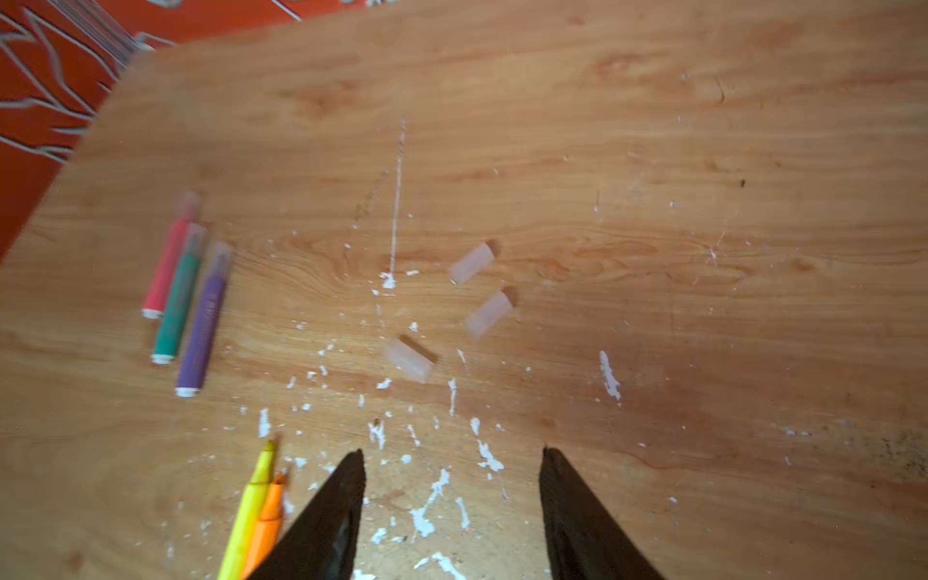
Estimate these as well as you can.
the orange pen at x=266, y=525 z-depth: 21.5 cm.
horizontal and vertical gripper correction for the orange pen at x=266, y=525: 12.2 cm to the left / 14.5 cm down.
